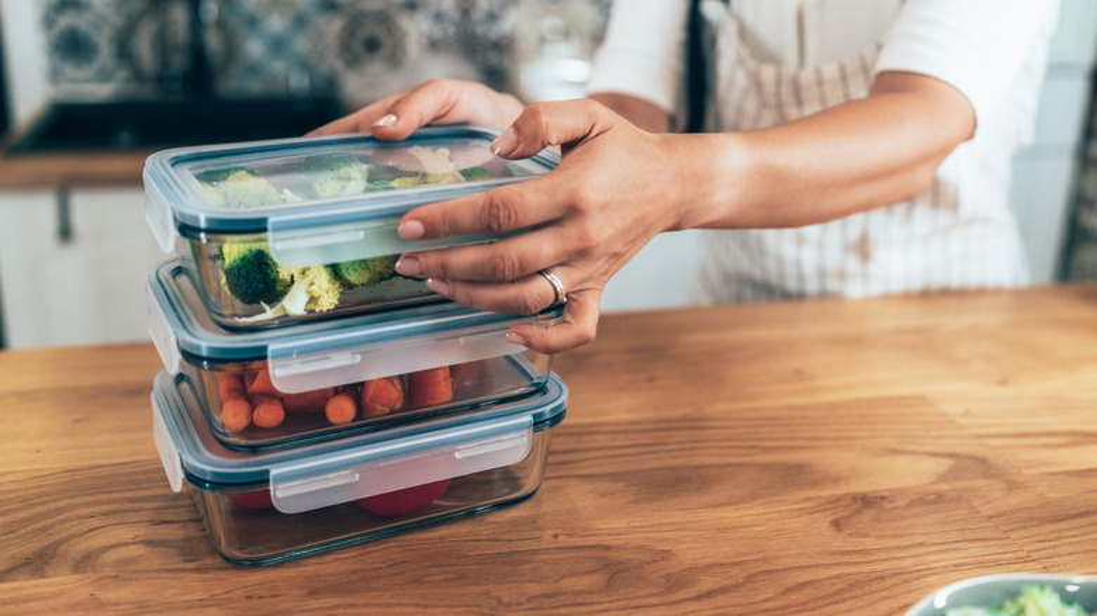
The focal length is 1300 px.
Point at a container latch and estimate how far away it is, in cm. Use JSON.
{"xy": [400, 463], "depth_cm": 67.8}
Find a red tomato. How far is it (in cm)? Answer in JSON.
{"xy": [404, 499], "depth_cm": 69.9}
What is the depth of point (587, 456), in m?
0.787
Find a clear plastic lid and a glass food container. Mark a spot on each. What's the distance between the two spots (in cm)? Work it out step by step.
Clear plastic lid: at (324, 189), depth ≈ 66.0 cm
Glass food container: at (352, 473), depth ≈ 66.8 cm
Offset in the image plane ≈ 14.6 cm
Depth offset = 66.8 - 66.0 = 0.8 cm
Straight-line distance = sqrt(offset in the image plane^2 + depth offset^2) = sqrt(14.6^2 + 0.8^2) = 14.6 cm
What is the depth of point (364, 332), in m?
0.645
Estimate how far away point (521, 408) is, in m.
0.706
